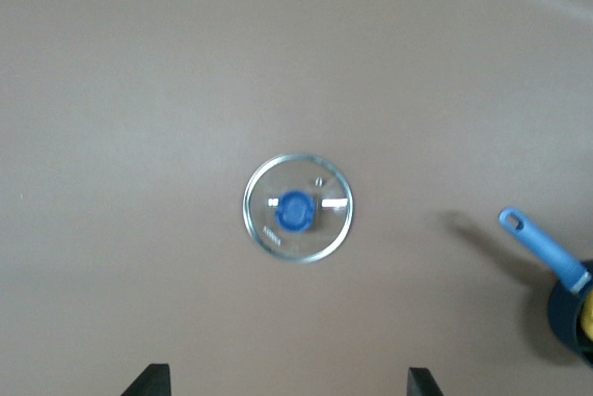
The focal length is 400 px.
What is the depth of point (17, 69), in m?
0.629
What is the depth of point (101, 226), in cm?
65.8
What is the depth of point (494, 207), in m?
0.633
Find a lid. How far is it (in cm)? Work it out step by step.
Pixel: (299, 208)
Opposite edges: (243, 207), (352, 207)
Span in pixels = 352 - 243 = 109 px
True span ≈ 17.4 cm
Depth = focal length × true span / span in pixels = 400 × 17.4 / 109 = 63.9 cm
